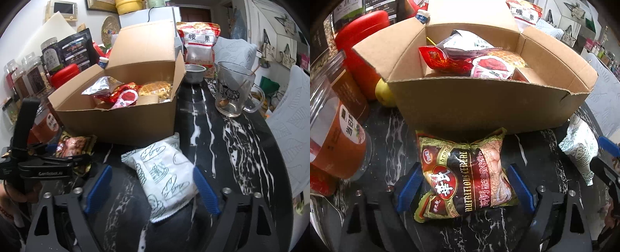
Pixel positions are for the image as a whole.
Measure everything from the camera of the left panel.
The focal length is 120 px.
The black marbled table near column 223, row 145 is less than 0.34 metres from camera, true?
yes

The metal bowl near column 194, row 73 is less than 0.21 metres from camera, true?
no

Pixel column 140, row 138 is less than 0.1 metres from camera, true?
no

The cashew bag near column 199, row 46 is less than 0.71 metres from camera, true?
yes

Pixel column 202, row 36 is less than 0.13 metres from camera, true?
no

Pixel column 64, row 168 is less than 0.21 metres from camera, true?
yes

